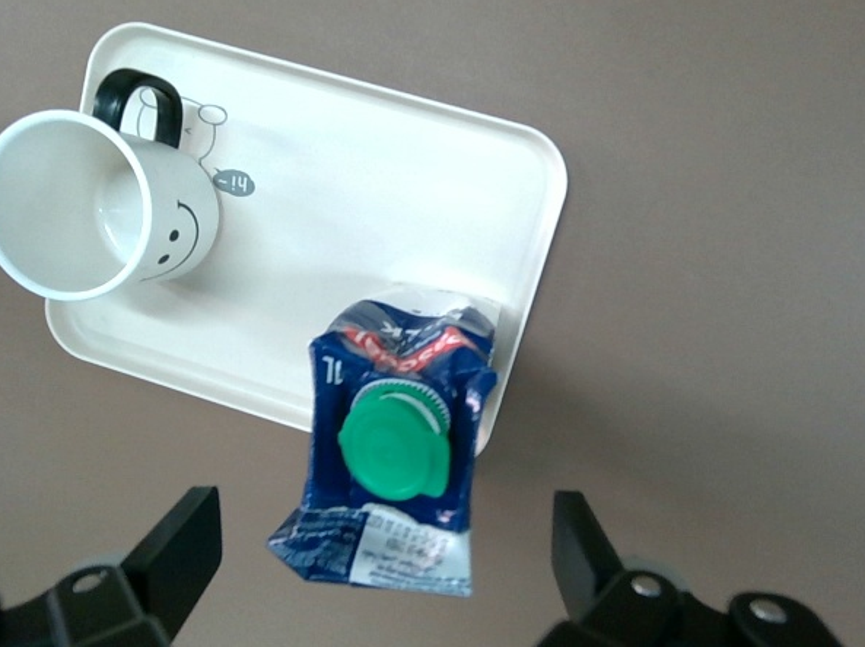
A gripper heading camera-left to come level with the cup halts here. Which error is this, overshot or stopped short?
Stopped short
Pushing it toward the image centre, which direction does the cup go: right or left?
Right
